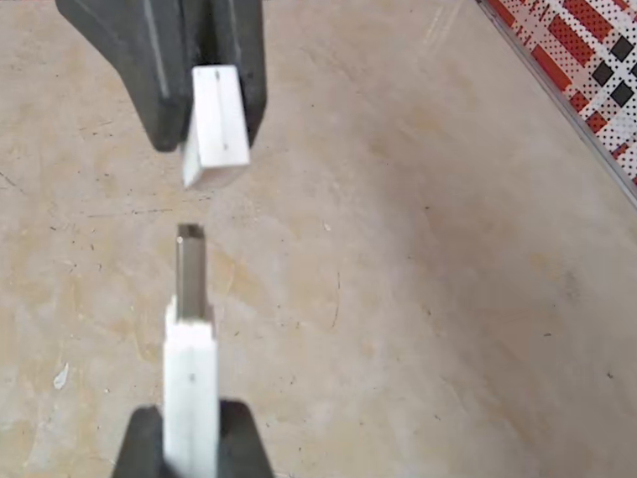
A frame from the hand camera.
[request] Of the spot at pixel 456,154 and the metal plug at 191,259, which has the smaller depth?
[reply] metal plug at 191,259
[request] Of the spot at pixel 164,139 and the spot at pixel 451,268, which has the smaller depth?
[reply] spot at pixel 164,139
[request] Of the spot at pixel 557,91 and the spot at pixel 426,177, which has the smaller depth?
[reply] spot at pixel 426,177
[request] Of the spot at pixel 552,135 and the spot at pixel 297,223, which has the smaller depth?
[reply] spot at pixel 297,223
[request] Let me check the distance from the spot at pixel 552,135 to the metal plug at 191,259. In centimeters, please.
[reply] 64.1
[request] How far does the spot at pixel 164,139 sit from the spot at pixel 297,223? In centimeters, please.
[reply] 42.1
